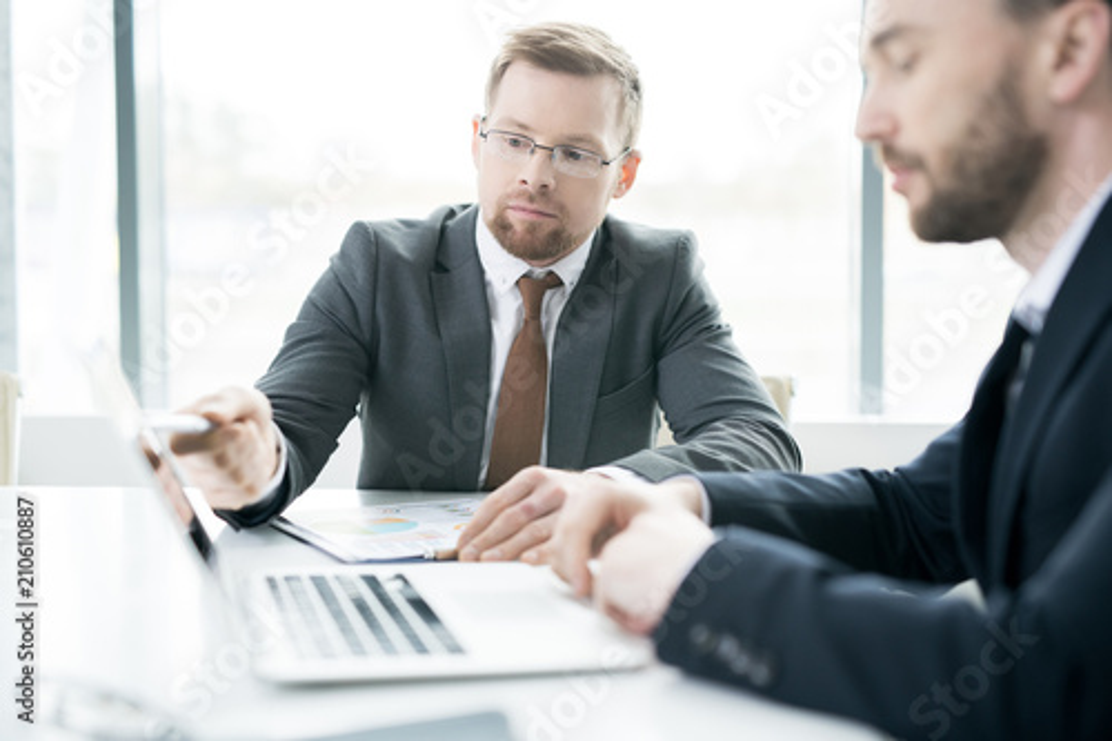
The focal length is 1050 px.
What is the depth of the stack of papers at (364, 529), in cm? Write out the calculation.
Endpoints: (271, 525), (473, 516)
Physical size ≈ 28.5 cm
Size in pixels = sqrt((473 - 271)^2 + (525 - 516)^2) = 202 px
Depth = focal length * physical size / size in pixels = 1050 * 28.5 / 202 = 148.1 cm
